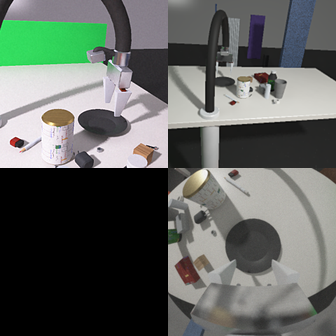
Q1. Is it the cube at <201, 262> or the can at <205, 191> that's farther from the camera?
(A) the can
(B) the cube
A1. B

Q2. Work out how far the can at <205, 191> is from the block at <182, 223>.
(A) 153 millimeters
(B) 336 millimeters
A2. A

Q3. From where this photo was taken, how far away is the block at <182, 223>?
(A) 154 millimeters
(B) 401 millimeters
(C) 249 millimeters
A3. A

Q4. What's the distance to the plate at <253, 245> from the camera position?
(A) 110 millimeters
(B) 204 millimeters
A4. B

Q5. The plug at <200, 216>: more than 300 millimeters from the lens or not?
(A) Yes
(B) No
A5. B

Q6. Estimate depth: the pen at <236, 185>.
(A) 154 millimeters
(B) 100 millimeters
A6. A

